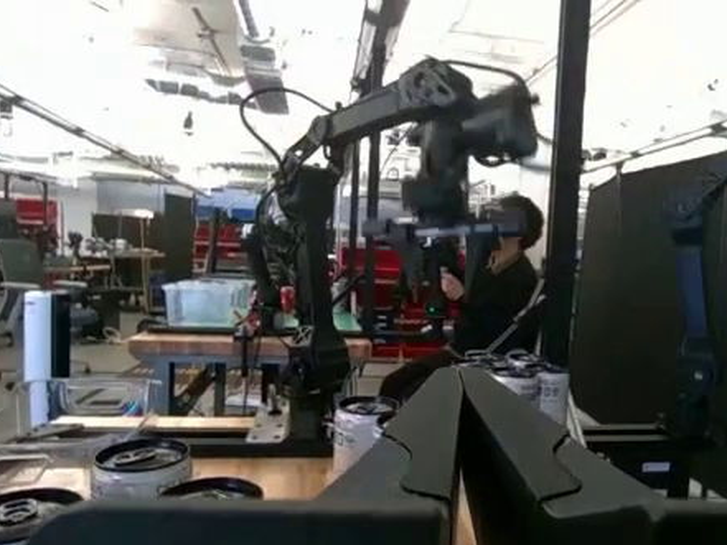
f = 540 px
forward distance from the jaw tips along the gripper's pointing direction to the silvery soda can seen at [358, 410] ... 30.3 cm.
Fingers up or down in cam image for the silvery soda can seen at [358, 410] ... Down.
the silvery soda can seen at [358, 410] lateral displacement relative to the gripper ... Left 6.1 cm.
